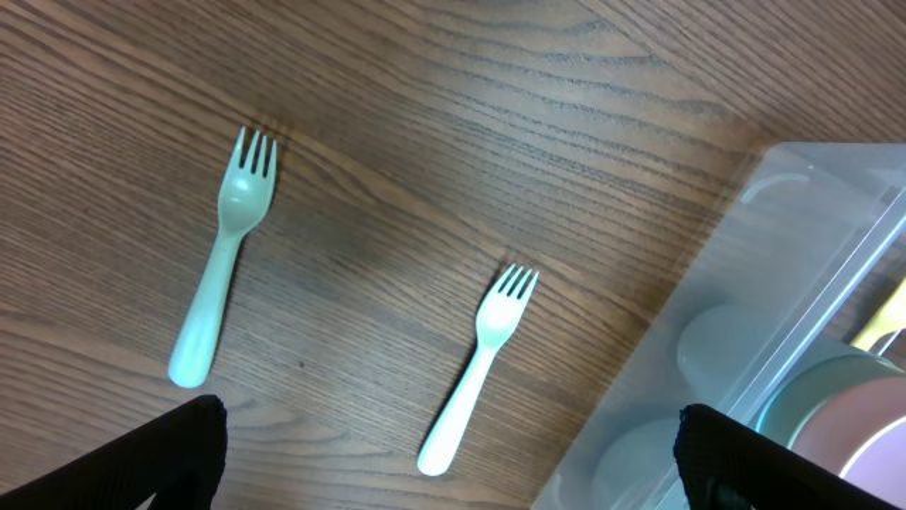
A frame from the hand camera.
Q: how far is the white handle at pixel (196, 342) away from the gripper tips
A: 0.219 m
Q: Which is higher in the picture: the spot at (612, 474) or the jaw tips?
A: the jaw tips
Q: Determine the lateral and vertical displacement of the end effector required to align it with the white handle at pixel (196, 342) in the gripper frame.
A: left 0.146 m, then down 0.085 m
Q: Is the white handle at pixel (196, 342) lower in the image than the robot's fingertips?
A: no
